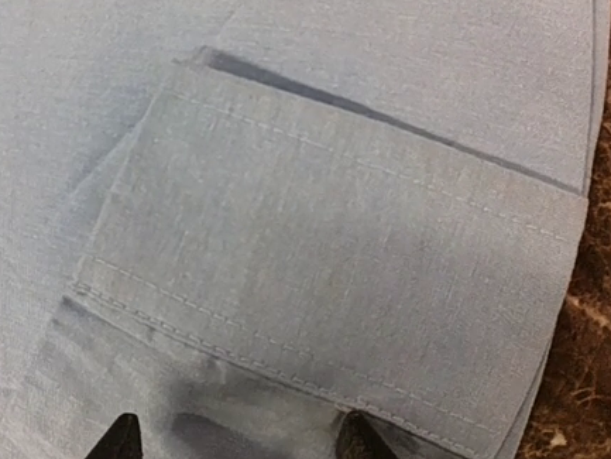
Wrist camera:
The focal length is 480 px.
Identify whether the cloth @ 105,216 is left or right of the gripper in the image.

left

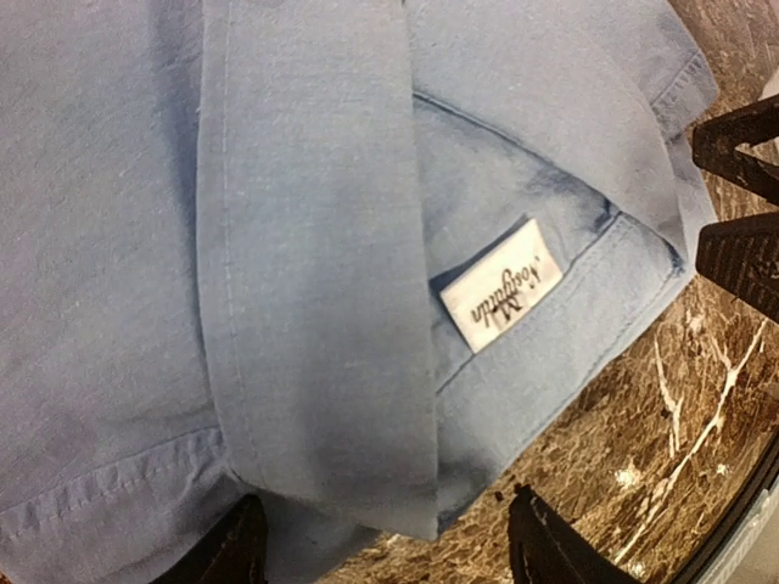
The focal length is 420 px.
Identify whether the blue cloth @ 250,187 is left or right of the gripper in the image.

left

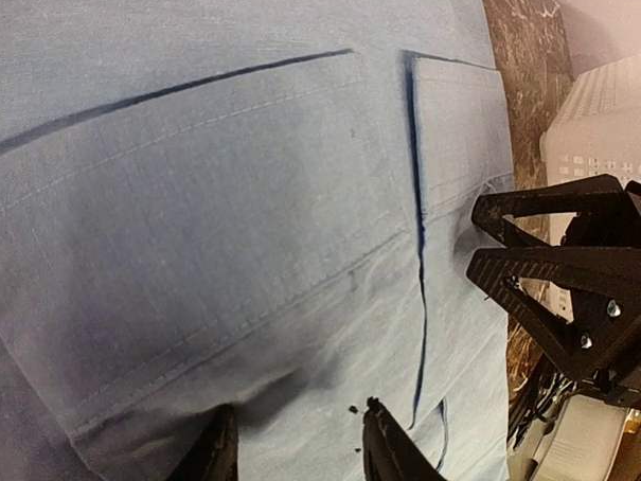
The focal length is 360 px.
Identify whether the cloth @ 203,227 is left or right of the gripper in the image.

left

